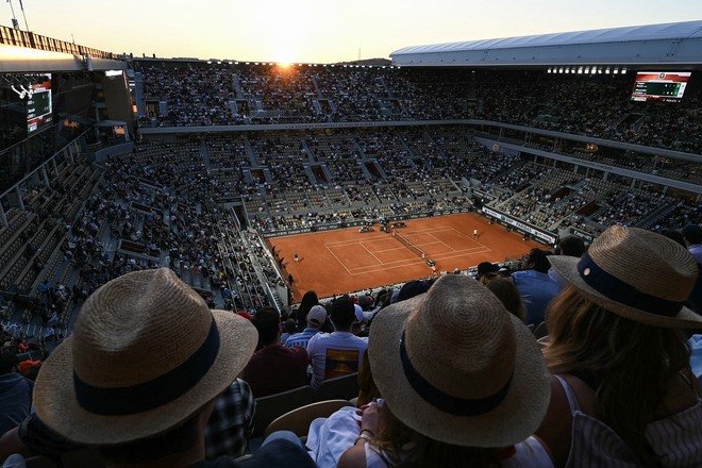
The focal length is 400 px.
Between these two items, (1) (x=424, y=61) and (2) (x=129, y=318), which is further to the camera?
(1) (x=424, y=61)

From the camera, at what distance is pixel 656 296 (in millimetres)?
2040

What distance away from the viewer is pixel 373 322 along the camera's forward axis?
2.13 m

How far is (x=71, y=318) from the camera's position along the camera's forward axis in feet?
47.2

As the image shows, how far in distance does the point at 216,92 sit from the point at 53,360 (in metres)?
45.9

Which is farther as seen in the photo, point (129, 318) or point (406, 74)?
point (406, 74)

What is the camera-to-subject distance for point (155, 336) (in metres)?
1.61

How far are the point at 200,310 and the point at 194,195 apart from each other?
32929 mm

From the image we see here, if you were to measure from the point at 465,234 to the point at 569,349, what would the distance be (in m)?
33.5

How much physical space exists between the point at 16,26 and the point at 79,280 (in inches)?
625

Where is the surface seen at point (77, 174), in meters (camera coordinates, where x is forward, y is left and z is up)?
(25.48, 17.60, 3.80)

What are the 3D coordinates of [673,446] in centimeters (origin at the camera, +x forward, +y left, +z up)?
(196, -161, -106)

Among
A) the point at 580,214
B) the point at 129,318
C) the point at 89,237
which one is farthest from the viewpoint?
the point at 580,214

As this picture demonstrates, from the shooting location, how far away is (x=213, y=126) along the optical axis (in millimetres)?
38897

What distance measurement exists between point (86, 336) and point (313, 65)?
53337 mm

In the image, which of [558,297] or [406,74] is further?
[406,74]

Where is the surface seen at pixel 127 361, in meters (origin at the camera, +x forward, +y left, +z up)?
(1.55, 0.88, -0.50)

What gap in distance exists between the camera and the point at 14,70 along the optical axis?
14591 millimetres

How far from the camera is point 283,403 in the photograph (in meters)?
4.06

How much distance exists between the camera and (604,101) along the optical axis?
134 ft

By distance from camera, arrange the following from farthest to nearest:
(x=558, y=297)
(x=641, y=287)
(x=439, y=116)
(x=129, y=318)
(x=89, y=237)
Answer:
(x=439, y=116)
(x=89, y=237)
(x=558, y=297)
(x=641, y=287)
(x=129, y=318)

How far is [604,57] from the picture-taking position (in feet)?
106

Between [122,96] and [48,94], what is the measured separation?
1379 cm
